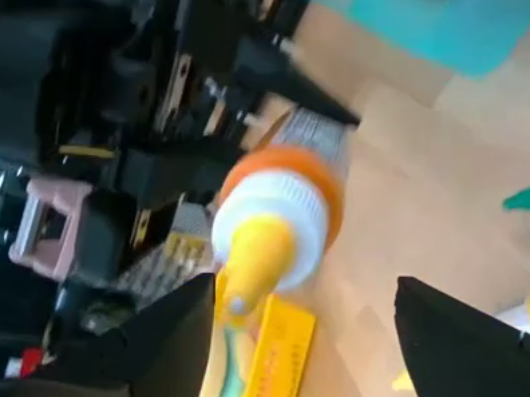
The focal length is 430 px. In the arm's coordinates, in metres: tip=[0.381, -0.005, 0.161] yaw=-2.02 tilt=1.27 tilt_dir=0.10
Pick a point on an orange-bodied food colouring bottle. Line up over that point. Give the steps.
Orange-bodied food colouring bottle: at (277, 221)
Where the gripper would land: (302, 293)
Gap right in the picture ~ 0.014 m (measured parallel to the ground, though from here the point appears left of the landing spot)
Gap up in the picture ~ 0.009 m
Picture right, in the arm's axes = (cos(yaw), sin(yaw)) = (cos(-2.02), sin(-2.02)) = (-0.434, -0.901)
Picture up, in the arm's axes = (-sin(yaw), cos(yaw)) = (0.901, -0.434)
Move = gap right * picture right + gap up * picture up = 0.014 * (-0.434, -0.901) + 0.009 * (0.901, -0.434) = (0.002, -0.017) m
New position = tip + move = (0.381, -0.005) + (0.002, -0.017) = (0.383, -0.022) m
Distance to move = sqrt(0.002**2 + (-0.017)**2) = 0.017 m
Lined up to begin with (within 0.02 m)? 0.017 < 0.02, so yes
